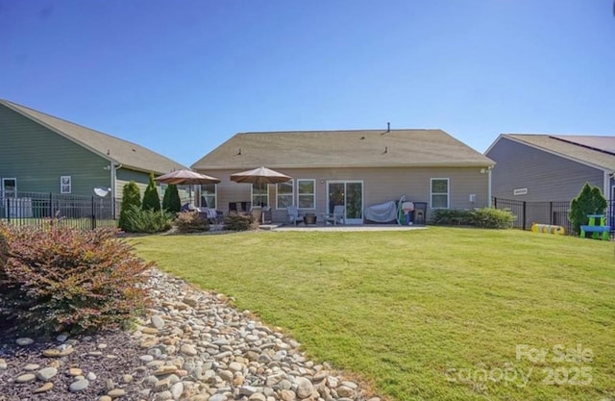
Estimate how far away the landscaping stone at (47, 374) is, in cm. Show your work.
Edges: (37, 378), (57, 369)
Actual span ≈ 16.3 cm
Span in pixels = √((57 - 37)² + (378 - 369)²) = 22 px
Focal length ≈ 320 px
Depth = focal length · actual span / span in pixels = 320 · 16.3 / 22 = 237.1 cm
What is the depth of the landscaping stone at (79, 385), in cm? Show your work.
Edges: (68, 388), (89, 383)
Actual span ≈ 15.0 cm
Span in pixels = √((89 - 68)² + (388 - 383)²) = 22 px
Depth = focal length · actual span / span in pixels = 320 · 15.0 / 22 = 218.2 cm
